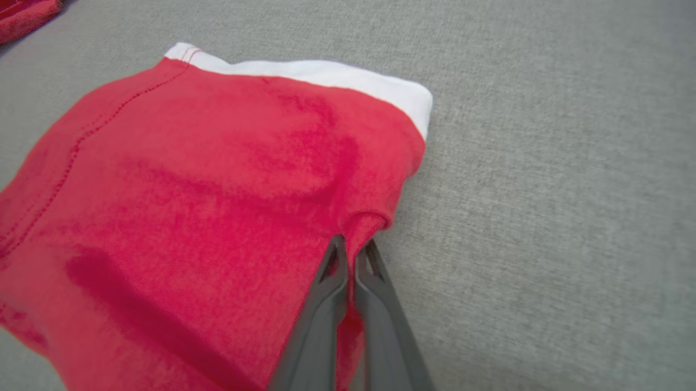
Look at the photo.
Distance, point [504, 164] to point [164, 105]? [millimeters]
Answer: 177 millimetres
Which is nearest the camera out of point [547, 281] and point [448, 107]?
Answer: point [547, 281]
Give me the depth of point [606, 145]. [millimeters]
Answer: 107 millimetres
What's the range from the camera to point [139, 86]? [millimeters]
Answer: 158 millimetres
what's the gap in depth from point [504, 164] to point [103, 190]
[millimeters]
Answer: 21 millimetres
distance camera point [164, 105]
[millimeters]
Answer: 147 millimetres
